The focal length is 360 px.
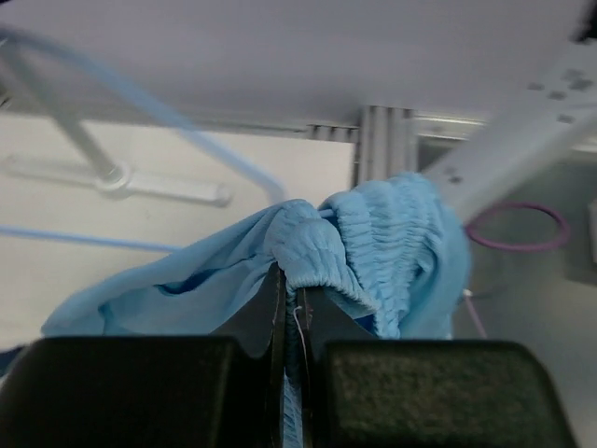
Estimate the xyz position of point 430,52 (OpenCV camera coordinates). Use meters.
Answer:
(0.194, -0.260, 0.536)

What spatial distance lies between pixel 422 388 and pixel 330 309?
66mm

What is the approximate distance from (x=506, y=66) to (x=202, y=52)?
471 mm

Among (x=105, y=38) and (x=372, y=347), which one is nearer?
(x=372, y=347)

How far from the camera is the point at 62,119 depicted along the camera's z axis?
1.405ft

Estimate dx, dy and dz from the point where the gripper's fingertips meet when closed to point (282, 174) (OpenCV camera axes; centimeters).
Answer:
(-2.6, -10.4, 42.8)

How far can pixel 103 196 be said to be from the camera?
560 millimetres

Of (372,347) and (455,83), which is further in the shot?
(455,83)

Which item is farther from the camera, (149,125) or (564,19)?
(149,125)

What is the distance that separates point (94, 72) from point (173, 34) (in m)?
0.20

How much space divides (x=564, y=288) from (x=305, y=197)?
0.37 m

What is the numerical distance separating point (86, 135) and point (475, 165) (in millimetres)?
459

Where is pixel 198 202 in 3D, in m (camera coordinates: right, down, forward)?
(-0.153, -0.038, 0.547)

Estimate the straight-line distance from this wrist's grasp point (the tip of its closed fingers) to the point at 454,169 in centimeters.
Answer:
22.3

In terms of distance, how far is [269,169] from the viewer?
1.908ft

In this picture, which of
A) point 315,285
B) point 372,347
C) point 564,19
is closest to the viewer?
point 372,347

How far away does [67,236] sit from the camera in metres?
0.53

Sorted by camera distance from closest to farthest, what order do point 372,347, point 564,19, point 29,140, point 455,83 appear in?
1. point 372,347
2. point 564,19
3. point 455,83
4. point 29,140

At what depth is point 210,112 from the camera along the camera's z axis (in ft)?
2.20

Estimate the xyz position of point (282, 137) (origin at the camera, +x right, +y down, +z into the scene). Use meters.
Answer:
(-0.030, -0.151, 0.614)

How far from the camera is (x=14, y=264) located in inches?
19.96

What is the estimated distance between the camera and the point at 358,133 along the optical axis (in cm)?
63.1

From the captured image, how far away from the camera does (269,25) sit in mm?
531

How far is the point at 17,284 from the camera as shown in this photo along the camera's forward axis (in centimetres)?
49.2

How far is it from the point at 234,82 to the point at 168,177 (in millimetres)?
210

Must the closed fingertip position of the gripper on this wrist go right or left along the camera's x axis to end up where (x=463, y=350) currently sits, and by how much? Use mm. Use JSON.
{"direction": "right", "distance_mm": 17}

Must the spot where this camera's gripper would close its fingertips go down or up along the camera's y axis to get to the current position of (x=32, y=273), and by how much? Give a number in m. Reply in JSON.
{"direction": "down", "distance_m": 0.045}
